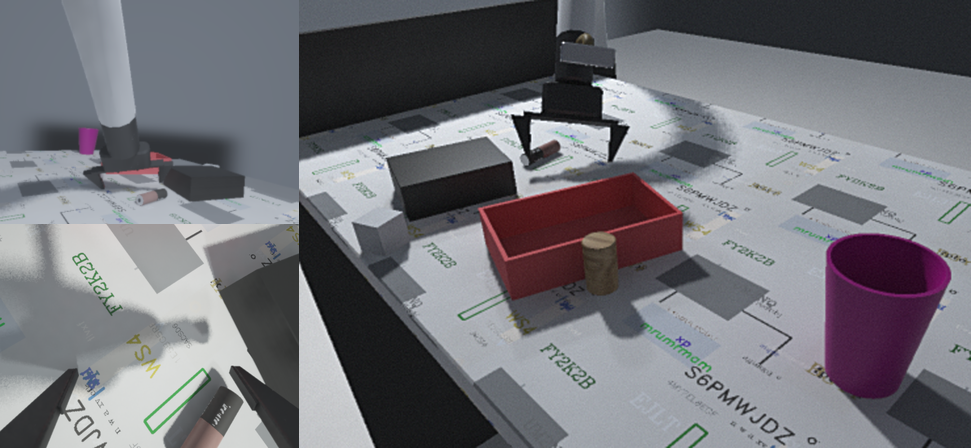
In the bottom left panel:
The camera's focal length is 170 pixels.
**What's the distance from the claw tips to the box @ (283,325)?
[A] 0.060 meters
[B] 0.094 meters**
B

